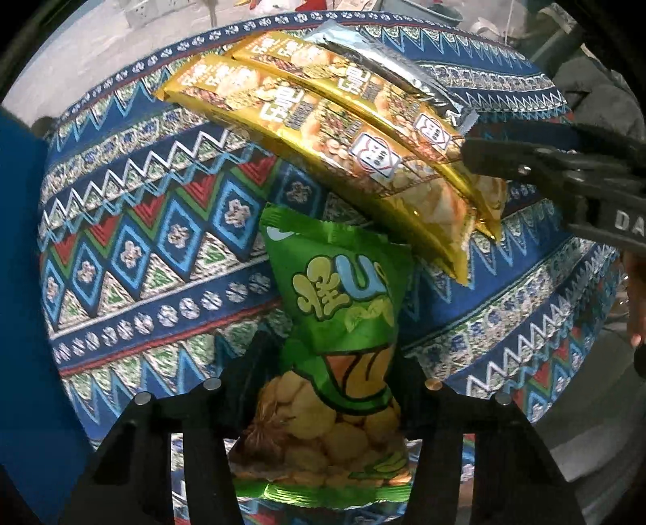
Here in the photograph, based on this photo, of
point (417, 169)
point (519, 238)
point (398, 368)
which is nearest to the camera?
point (398, 368)

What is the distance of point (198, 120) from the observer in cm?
12.0

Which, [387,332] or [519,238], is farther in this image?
[519,238]

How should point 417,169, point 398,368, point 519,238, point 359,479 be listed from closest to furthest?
point 359,479 → point 398,368 → point 417,169 → point 519,238

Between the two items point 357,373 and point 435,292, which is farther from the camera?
point 435,292

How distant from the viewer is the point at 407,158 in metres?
0.11

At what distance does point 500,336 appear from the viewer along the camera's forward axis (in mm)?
124

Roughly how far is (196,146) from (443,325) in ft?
0.57

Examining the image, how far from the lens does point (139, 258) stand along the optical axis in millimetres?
108

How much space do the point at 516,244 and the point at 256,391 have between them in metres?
0.18

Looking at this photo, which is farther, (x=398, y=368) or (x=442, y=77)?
(x=442, y=77)

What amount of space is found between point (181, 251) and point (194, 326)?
0.127 feet

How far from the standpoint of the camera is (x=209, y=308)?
111 millimetres

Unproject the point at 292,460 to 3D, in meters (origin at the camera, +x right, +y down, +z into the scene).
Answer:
(-0.010, 0.064, 0.066)

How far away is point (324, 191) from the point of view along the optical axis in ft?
0.42

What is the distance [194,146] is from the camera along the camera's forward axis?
11.8 cm

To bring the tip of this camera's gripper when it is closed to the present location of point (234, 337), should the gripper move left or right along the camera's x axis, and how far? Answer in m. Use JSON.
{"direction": "left", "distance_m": 0.042}

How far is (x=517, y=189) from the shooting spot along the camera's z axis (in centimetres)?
14.2

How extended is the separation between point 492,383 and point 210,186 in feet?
0.67

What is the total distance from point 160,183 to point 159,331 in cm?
8.3

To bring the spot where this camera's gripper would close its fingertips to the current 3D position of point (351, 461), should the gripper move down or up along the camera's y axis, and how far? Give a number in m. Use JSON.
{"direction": "down", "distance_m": 0.030}

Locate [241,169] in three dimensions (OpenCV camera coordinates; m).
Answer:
(-0.043, -0.055, 0.121)

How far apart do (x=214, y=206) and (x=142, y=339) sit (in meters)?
0.08

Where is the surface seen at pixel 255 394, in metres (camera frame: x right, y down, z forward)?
(-0.024, 0.045, 0.081)

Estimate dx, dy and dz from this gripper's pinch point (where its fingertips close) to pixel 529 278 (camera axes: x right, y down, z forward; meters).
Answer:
(0.151, -0.031, 0.003)

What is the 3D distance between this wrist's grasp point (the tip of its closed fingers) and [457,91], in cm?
22.2

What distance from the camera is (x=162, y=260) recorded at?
11.0cm
